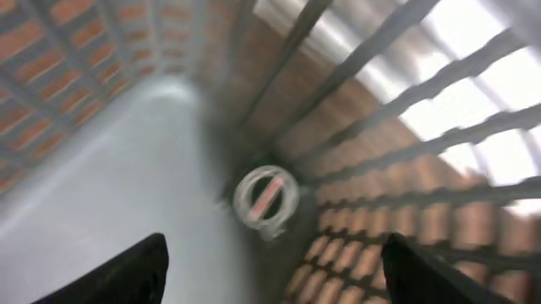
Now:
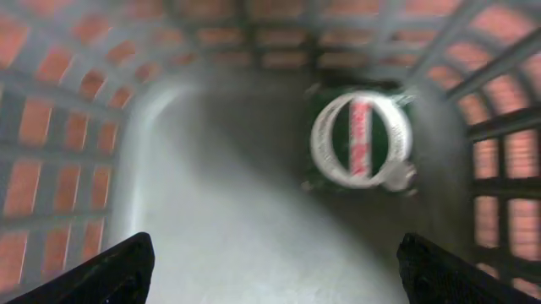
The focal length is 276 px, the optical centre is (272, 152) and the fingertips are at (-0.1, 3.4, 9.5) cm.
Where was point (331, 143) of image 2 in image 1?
[251, 190]
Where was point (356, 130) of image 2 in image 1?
[267, 192]
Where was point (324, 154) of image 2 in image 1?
[242, 194]
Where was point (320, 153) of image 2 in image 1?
[242, 191]
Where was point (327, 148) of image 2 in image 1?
[246, 191]
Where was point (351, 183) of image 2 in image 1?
[244, 220]
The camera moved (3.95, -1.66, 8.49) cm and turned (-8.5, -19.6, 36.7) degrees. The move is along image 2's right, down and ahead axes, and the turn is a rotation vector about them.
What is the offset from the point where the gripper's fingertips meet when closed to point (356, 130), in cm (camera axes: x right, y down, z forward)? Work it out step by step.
Match in image 1: (267, 192)
Lens distortion: small, but the point shifts too little to triangulate reliably
Estimated depth ~ 16.4 cm
Right of the camera = (x - centre x) * depth / focal length = (356 - 272) * 16.4 / 276 = 5.0 cm
Down from the camera = (y - centre y) * depth / focal length = (130 - 152) * 16.4 / 276 = -1.3 cm
Offset = (right, down, depth) - fingertips = (5.0, -1.3, 16.4) - (-0.1, 3.4, 9.5) = (5.1, -4.7, 6.9) cm
Would closing now pinch that exact spot? no
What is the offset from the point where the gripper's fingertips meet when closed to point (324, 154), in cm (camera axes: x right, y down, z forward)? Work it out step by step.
Match in image 1: (242, 194)
Lens distortion: small
With the camera's turn undone = (242, 194) rotated by (8.5, 19.6, -36.7) degrees = (350, 136)
Disparity in x = 350 - 324 = 26 px
Pixels from centre = 350 - 272 = 78 px
Depth = (focal length * move right - pixels from centre * move ahead) / disparity = (276 * 3.95 - 78 * 8.49) / 26 = (1090.2 - 662.22) / 26 = 427.98 / 26 = 16.5 cm
Right of the camera = (x - centre x) * depth / focal length = (324 - 272) * 16.5 / 276 = 3.1 cm
Down from the camera = (y - centre y) * depth / focal length = (154 - 152) * 16.5 / 276 = 0.1 cm
Offset = (right, down, depth) - fingertips = (3.1, 0.1, 16.5) - (-0.1, 3.4, 9.5) = (3.2, -3.3, 7.0) cm
Would closing now pinch that exact spot? no
